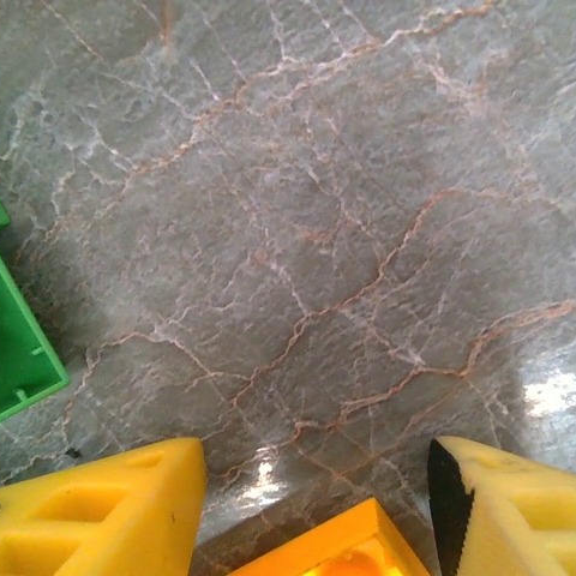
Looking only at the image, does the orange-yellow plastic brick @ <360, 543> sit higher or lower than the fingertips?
lower

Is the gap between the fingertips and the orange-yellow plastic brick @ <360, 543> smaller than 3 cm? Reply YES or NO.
YES

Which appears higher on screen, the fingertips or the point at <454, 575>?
the fingertips

